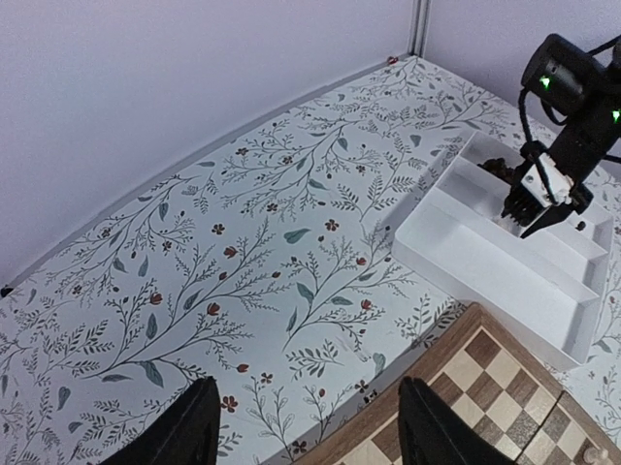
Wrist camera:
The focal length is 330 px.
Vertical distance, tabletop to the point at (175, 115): 7 centimetres.
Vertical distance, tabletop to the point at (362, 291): 0 centimetres.
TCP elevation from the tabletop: 22 centimetres.
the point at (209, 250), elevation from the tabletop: 0 centimetres.
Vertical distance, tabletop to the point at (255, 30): 15 centimetres.
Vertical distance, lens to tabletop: 33 centimetres.
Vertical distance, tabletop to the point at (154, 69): 15 centimetres.
